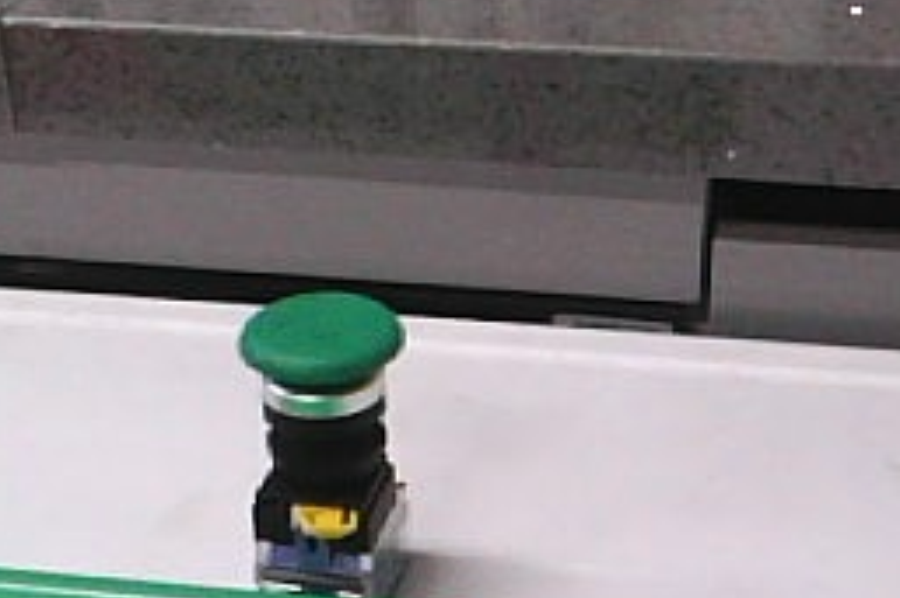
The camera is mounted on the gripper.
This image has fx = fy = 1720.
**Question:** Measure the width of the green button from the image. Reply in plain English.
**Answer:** The green button: about 0.036 m.

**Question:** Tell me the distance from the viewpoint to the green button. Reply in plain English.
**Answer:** The depth is 0.392 m.

